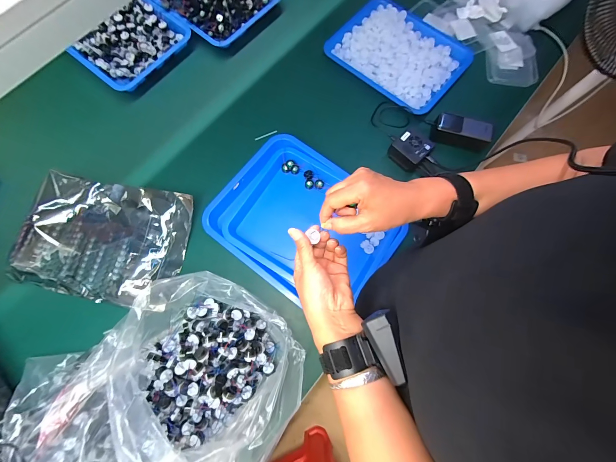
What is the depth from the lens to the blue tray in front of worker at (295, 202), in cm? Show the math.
Edges: (238, 171), (366, 282)
Physical size across the line of sight: about 37.7 cm
Apparent size = sqrt((366 - 238)^2 + (282 - 171)^2) = 169 px
Focal length: about 270 px
Depth = focal length * physical size / apparent size = 270 * 37.7 / 169 = 60.2 cm
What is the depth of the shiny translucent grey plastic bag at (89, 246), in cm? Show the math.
Edges: (21, 227), (185, 255)
Physical size across the line of sight: about 35.5 cm
Apparent size = sqrt((185 - 21)^2 + (255 - 227)^2) = 166 px
Depth = focal length * physical size / apparent size = 270 * 35.5 / 166 = 57.7 cm
